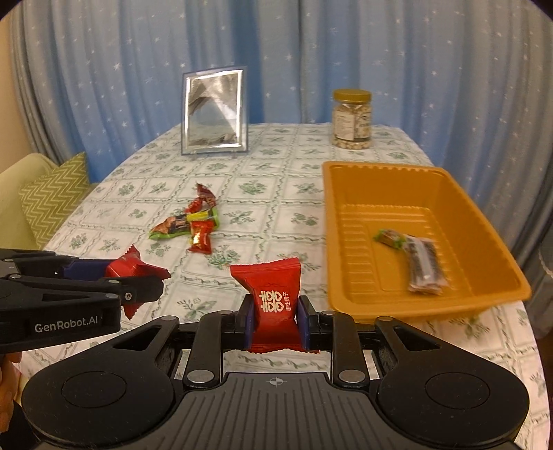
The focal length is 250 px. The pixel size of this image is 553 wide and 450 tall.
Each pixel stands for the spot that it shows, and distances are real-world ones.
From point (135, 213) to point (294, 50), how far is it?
0.65m

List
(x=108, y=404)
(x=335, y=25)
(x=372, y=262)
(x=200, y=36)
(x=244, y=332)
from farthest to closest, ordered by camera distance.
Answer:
(x=200, y=36)
(x=335, y=25)
(x=372, y=262)
(x=244, y=332)
(x=108, y=404)

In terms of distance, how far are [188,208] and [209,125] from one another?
257 millimetres

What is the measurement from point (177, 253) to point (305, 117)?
0.65 meters

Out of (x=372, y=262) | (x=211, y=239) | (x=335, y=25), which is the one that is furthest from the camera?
(x=335, y=25)

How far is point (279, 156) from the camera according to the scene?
554 millimetres

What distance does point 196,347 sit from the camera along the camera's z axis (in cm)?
7.0

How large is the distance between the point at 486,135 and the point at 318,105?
63.1 cm

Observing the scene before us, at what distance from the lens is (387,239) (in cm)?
31.1

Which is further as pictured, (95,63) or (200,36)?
(95,63)

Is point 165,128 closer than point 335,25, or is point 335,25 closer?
point 335,25

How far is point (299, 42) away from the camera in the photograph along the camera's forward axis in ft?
2.05

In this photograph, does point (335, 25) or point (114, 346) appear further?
point (335, 25)

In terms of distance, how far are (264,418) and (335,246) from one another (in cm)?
20.2

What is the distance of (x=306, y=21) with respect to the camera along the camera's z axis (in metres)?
0.57

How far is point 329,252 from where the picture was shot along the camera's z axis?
232mm

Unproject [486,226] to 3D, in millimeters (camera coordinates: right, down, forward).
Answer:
(253, -15, 235)

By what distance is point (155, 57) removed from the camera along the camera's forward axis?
700 millimetres

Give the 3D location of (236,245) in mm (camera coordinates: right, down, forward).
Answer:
(-51, 9, 342)

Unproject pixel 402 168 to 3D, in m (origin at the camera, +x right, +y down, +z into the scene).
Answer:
(0.198, -0.110, 0.358)

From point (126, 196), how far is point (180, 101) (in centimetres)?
53.2

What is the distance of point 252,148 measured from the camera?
605mm

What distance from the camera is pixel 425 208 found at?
373 millimetres
